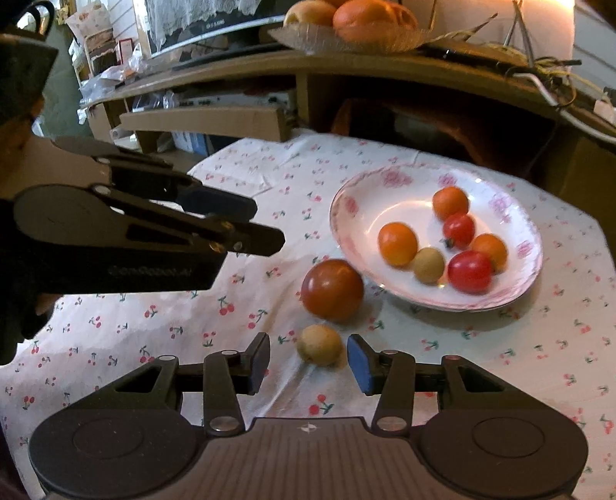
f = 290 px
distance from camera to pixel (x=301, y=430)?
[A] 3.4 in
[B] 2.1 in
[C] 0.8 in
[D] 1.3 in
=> B
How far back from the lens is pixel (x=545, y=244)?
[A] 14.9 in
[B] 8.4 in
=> B
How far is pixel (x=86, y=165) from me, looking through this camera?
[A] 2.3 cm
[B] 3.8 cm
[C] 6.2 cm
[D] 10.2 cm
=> D
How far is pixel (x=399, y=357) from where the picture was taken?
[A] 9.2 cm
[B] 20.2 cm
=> A
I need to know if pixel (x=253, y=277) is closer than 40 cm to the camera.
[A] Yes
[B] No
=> A
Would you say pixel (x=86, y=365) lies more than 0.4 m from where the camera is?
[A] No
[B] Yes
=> A
